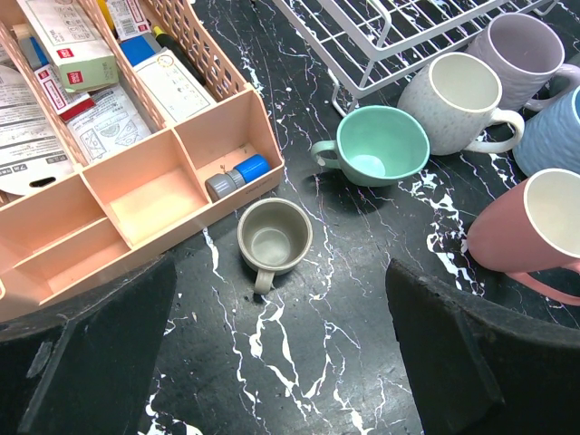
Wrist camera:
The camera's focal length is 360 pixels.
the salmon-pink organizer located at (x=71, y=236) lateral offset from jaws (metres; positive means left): +0.17
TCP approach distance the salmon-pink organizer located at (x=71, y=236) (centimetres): 9
